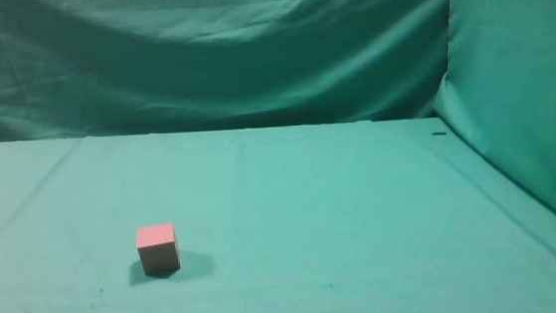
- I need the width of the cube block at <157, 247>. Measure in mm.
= 31
